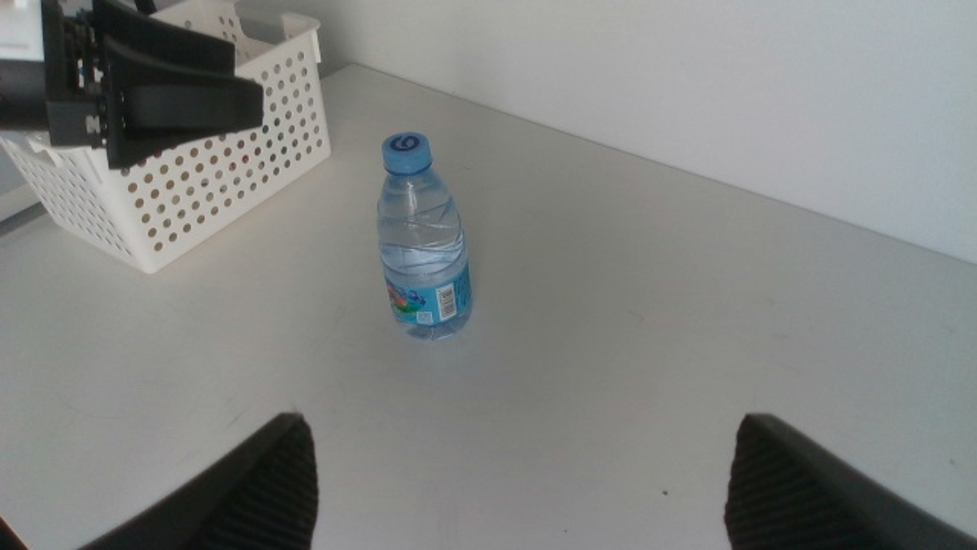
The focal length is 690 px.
Edge to edge, the bottle spans six centimetres.
The distance of the dustbin at (199, 176) from the bottle at (425, 245) is about twenty-six centimetres.
Depth comparison of the bottle and the dustbin: the farther is the dustbin.
